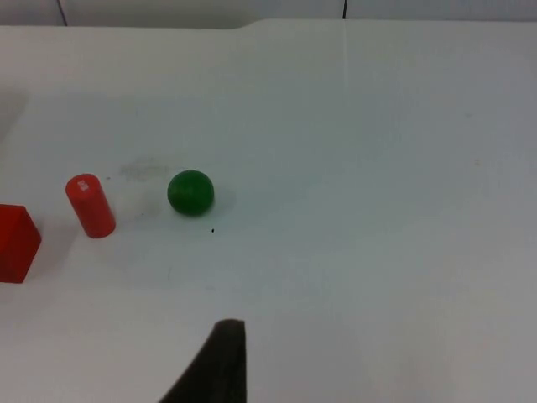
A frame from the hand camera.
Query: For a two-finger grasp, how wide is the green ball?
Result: 4.3 centimetres
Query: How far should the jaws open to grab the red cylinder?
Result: 2.7 centimetres
